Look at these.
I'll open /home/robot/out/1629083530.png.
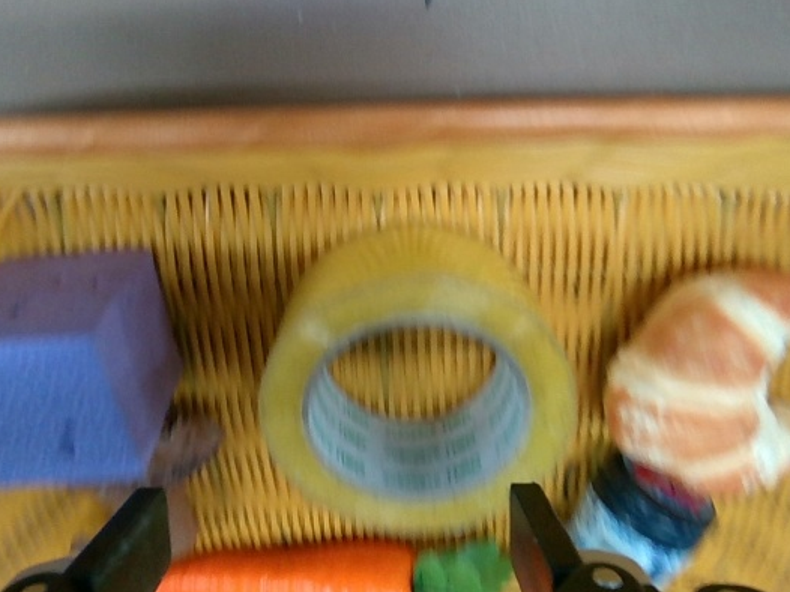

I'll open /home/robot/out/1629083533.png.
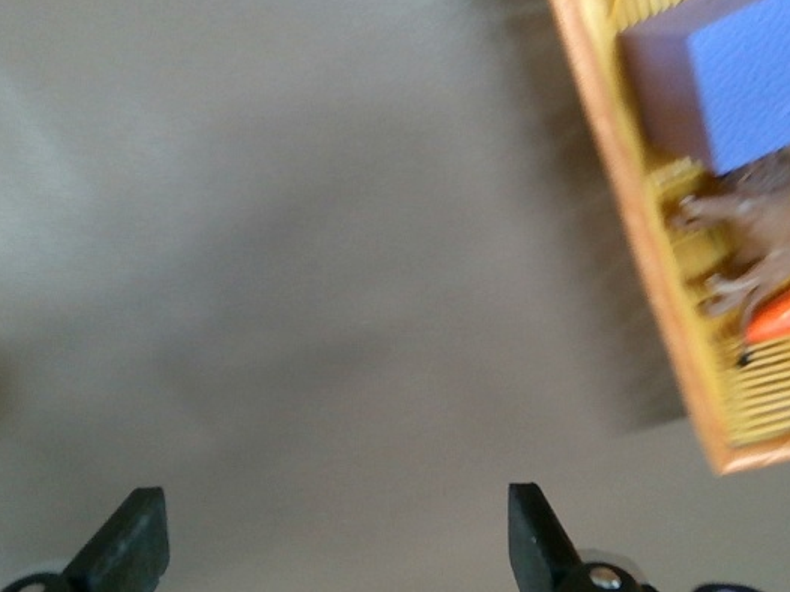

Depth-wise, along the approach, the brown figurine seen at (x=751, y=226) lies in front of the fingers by 13 centimeters.
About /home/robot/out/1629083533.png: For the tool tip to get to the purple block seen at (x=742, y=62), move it 15 centimeters right, 14 centimeters up and 8 centimeters forward.
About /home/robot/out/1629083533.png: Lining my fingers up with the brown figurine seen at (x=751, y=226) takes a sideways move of 20 centimeters right.
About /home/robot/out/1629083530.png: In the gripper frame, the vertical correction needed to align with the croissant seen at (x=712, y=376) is 2 centimeters up.
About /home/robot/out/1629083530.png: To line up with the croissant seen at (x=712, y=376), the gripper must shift right.
